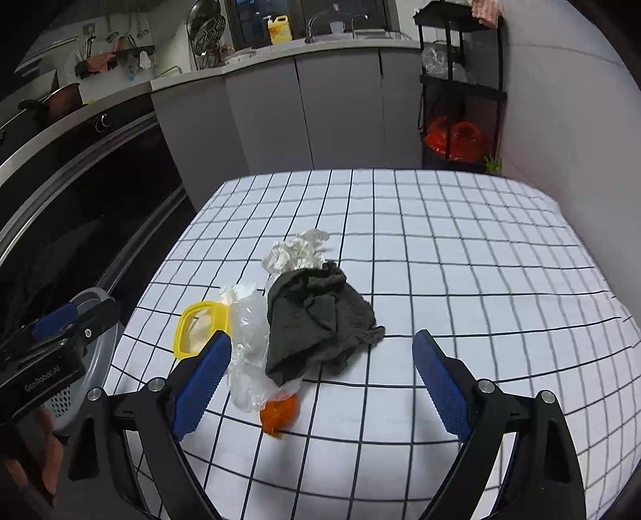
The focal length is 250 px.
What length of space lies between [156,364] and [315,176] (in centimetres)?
39.4

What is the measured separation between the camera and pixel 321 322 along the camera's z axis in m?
0.170

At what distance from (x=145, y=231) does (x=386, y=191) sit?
66.3 centimetres

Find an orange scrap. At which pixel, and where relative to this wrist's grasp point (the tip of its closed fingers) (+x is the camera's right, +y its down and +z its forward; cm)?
(281, 414), offset (-3.0, 6.6, 2.6)

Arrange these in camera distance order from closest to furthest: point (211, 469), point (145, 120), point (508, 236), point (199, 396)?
point (199, 396) → point (211, 469) → point (508, 236) → point (145, 120)

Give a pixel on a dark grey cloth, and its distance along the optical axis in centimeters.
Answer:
(317, 324), 17.2 centimeters

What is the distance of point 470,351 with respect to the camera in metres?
0.181

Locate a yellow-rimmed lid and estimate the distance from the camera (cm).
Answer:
[198,330], 22.3 cm

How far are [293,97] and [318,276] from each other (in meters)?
1.058

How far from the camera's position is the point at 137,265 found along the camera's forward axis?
56.2 cm

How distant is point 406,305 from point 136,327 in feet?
1.077

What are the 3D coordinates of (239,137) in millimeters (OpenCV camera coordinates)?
(-413, -685, 1058)

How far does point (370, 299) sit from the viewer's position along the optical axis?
238 mm

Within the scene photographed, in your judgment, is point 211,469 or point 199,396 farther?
point 211,469

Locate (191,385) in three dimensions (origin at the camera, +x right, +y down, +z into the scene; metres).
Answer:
(-0.046, 0.039, 0.071)

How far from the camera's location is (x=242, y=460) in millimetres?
144

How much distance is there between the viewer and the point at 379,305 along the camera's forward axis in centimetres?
23.2

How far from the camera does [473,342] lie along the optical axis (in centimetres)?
18.6

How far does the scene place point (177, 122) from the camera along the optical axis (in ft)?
2.068

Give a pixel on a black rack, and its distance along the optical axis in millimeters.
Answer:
(461, 88), 474 millimeters

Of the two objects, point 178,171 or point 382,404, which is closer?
point 382,404

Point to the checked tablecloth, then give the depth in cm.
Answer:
[461, 248], 26.8 cm
